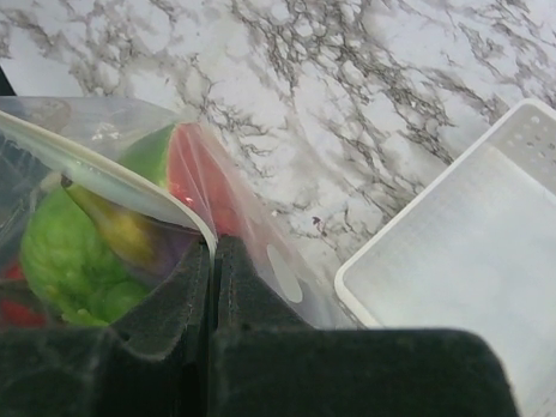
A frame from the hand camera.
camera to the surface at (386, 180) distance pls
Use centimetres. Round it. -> 54cm
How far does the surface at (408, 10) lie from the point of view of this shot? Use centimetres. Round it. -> 64cm
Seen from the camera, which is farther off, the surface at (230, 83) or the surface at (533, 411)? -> The surface at (230, 83)
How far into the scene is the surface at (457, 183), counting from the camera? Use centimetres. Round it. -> 54cm
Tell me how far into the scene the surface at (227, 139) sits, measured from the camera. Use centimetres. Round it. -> 55cm
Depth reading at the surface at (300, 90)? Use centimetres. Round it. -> 58cm
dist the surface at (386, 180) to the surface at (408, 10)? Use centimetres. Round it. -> 26cm
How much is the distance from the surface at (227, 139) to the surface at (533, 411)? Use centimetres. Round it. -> 40cm
